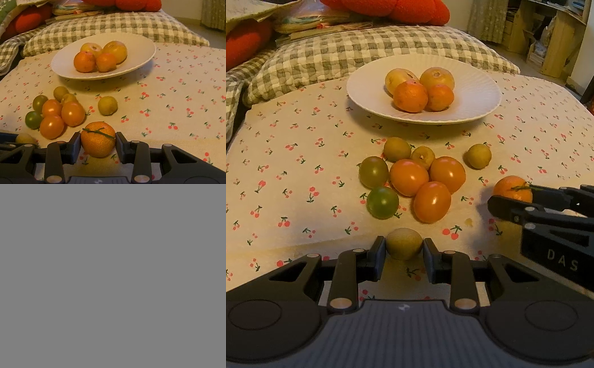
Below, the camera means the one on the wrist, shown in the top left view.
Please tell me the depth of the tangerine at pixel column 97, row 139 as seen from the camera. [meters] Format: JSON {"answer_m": 0.125}
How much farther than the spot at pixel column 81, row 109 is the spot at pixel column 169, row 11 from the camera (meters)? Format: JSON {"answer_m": 1.742}
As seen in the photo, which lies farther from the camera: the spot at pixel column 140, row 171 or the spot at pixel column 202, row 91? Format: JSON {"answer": "spot at pixel column 202, row 91"}
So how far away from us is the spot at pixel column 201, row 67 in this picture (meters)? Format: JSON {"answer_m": 0.293}
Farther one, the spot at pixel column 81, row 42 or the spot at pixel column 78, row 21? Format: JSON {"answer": "spot at pixel column 78, row 21"}
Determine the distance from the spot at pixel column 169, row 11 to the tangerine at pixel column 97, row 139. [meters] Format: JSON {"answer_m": 2.394}
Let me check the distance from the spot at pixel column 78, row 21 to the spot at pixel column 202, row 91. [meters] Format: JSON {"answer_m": 0.413}
